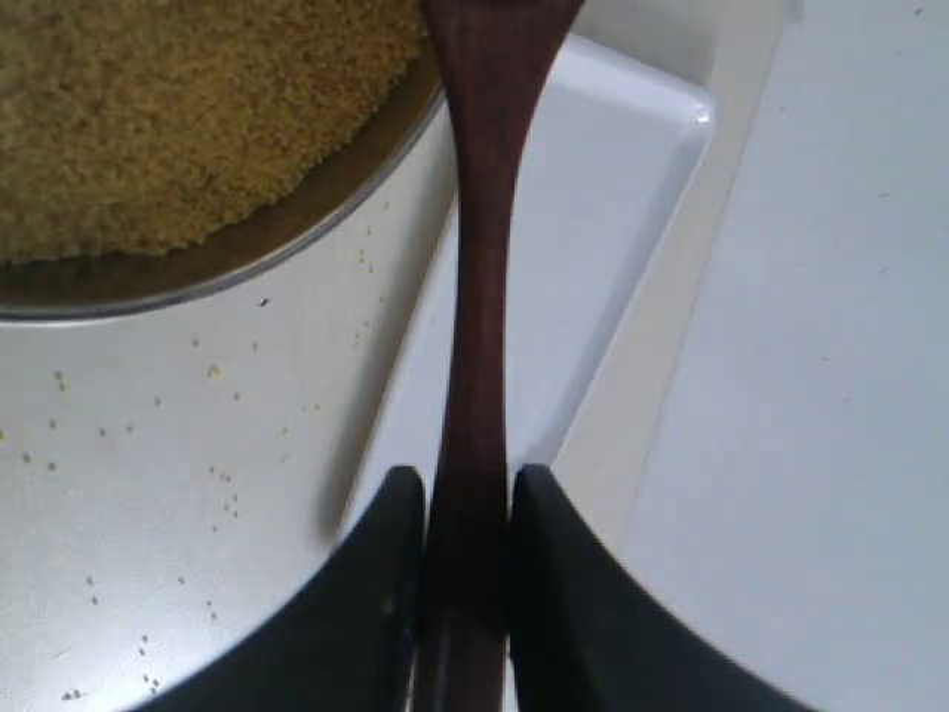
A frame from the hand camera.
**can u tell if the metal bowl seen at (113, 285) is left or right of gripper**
left

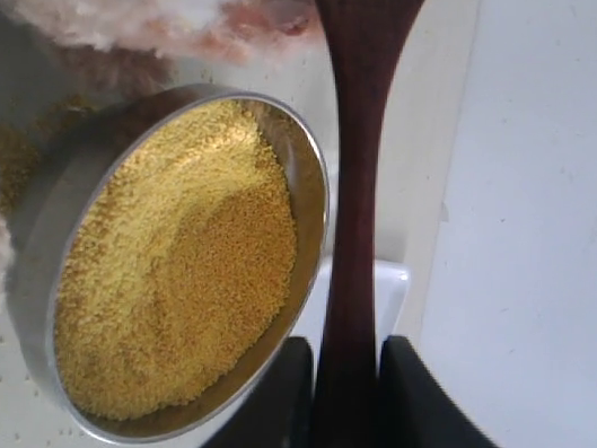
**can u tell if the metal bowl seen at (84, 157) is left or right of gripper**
left

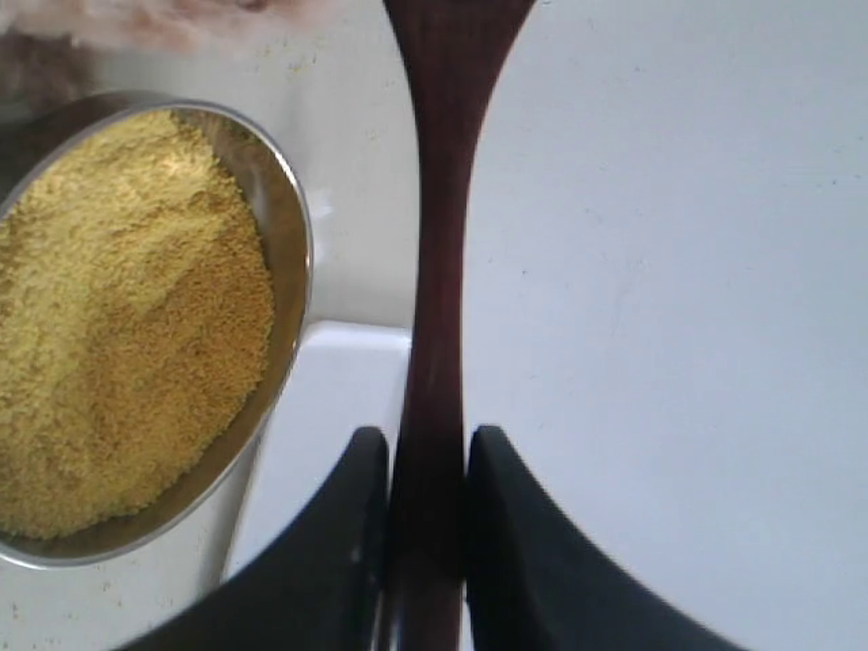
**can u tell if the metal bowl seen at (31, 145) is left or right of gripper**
left

